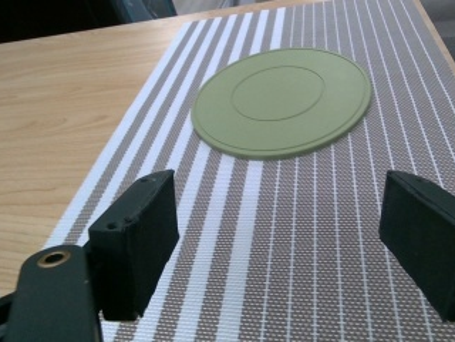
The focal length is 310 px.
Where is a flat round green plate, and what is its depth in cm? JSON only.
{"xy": [280, 110], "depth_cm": 26.2}
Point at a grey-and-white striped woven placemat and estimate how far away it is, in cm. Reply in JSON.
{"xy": [295, 235], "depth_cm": 18.5}
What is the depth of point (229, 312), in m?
0.163
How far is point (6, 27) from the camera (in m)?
1.281
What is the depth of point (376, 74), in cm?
27.8
